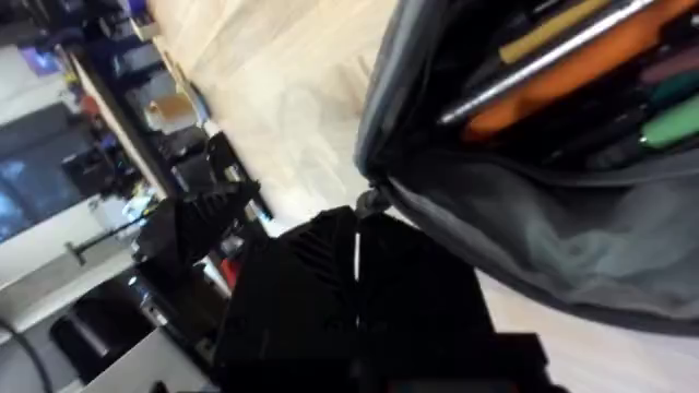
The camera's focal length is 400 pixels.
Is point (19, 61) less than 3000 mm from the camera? No
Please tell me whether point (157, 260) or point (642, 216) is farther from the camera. point (157, 260)
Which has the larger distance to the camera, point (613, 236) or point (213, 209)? point (213, 209)
